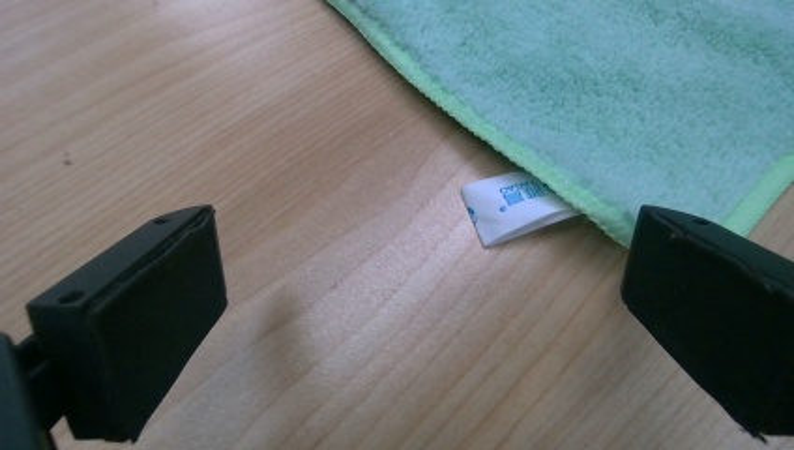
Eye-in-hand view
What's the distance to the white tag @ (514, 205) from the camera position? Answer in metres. 0.122 m
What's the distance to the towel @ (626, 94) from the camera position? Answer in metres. 0.140 m
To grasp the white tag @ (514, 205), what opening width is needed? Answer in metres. 0.025 m
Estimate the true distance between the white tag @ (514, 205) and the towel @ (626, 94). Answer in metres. 0.062 m
